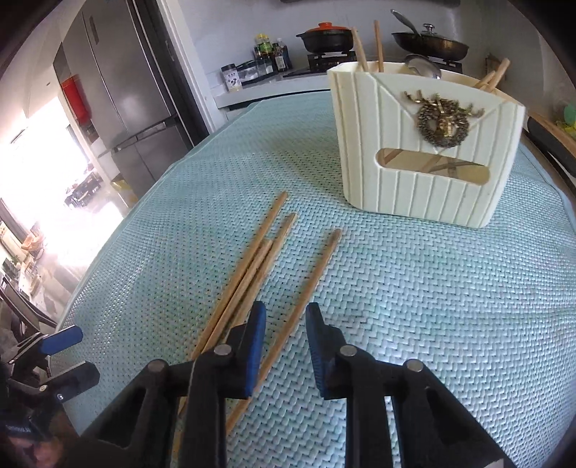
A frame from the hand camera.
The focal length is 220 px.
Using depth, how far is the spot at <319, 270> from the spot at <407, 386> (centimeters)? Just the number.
11.6

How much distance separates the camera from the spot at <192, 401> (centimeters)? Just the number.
4.9

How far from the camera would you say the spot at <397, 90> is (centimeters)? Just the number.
9.9

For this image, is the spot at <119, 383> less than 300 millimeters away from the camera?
Yes

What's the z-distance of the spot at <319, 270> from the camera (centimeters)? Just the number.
16.4

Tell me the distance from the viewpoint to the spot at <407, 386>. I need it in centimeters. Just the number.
5.3

